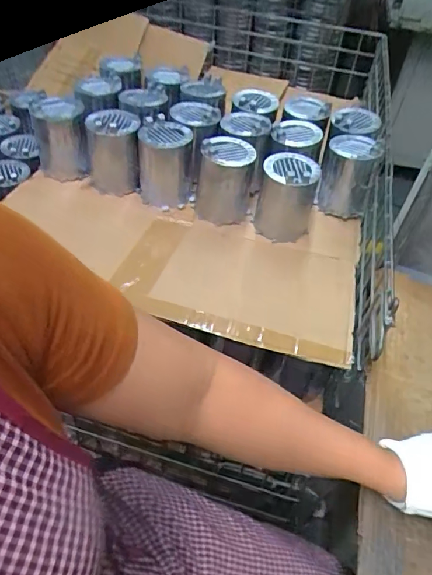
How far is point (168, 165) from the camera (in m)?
0.728
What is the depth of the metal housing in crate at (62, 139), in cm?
77.8
